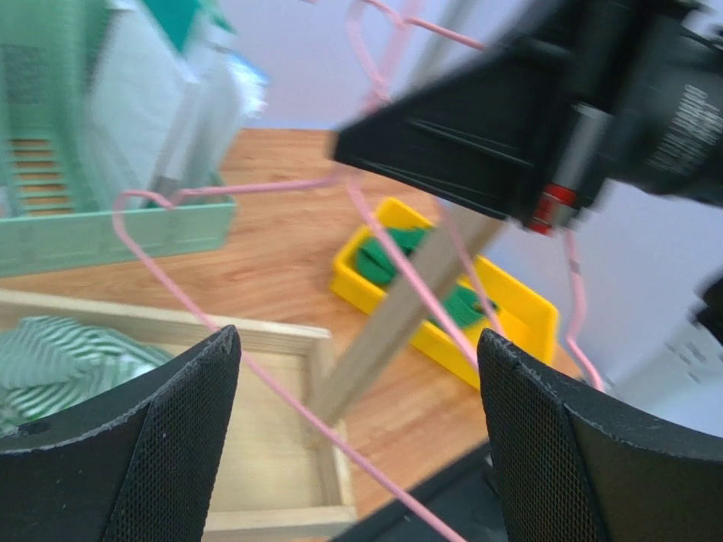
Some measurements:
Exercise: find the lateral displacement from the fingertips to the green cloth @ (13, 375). Left: 295 millimeters
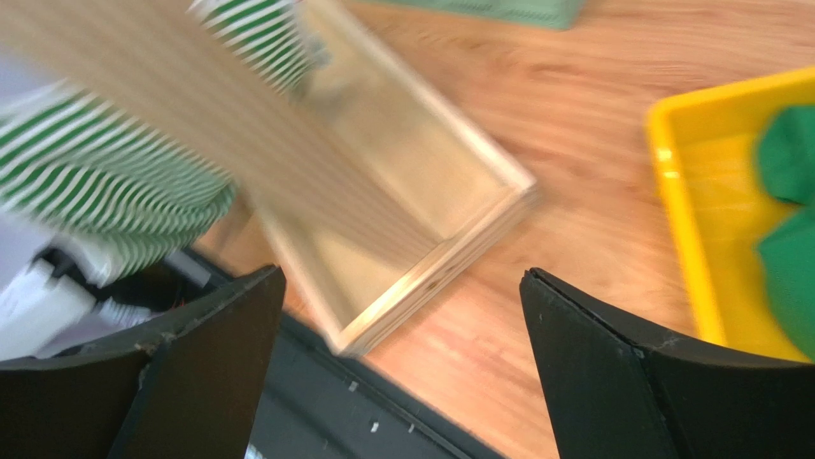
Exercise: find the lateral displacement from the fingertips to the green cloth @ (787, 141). Right: 296 millimeters
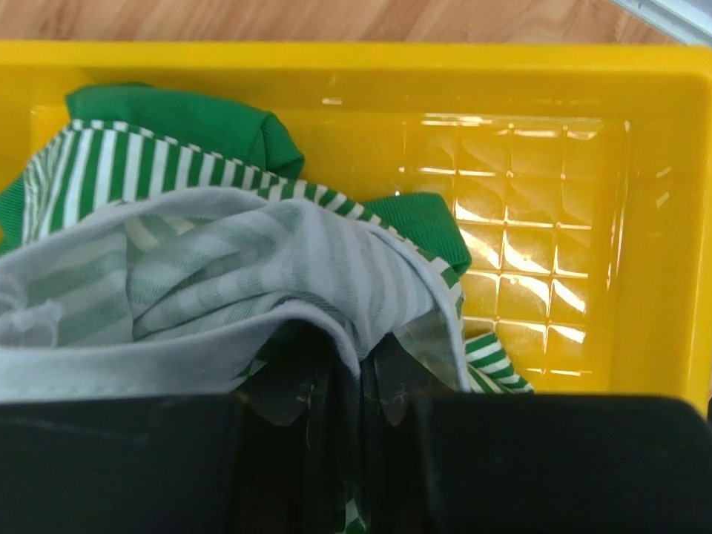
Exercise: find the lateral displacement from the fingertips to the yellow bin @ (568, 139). Right: 112 millimeters
